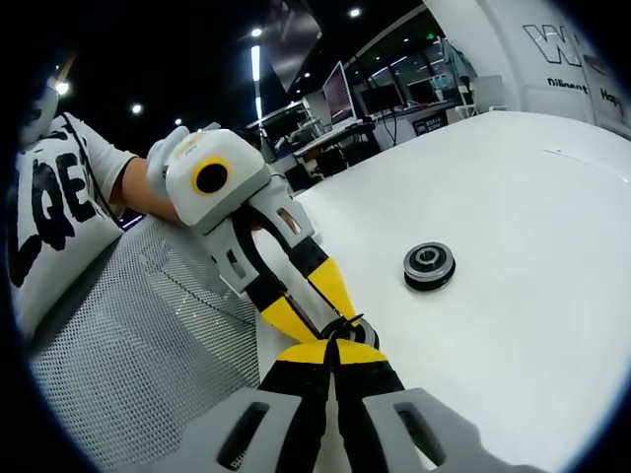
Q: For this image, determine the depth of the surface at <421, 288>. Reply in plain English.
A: It's roughly 0.146m from the lens.
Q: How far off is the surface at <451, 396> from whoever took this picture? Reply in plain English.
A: Roughly 0.076m from the viewpoint.
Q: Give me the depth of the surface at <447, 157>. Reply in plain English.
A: I'd say 0.354m.
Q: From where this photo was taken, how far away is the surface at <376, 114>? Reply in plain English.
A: I'd estimate 2.169m.
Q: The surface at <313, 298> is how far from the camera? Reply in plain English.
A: The depth is 0.205m.
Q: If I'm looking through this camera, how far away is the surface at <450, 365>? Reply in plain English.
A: Approximately 0.092m.
